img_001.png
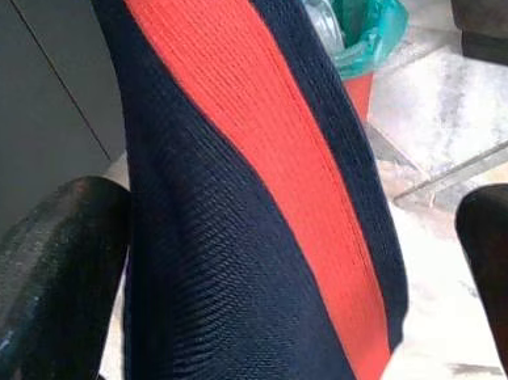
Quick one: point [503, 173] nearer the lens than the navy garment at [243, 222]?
no

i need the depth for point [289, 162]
8.5 centimeters

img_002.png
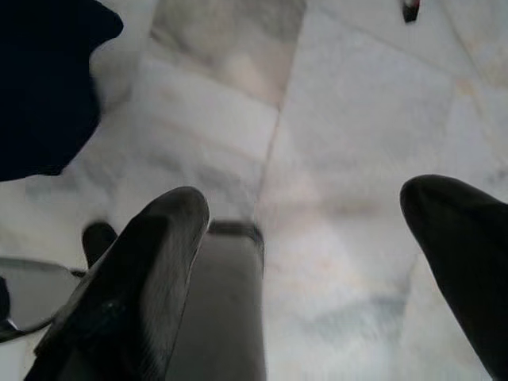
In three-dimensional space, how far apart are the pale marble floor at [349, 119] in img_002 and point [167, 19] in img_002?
41.5 centimeters

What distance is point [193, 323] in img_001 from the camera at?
8.4 centimeters

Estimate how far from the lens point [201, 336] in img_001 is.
8.5 centimeters

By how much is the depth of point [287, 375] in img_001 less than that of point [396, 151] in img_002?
51.5 centimeters

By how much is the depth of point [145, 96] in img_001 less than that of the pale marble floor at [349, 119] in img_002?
53.6 centimeters

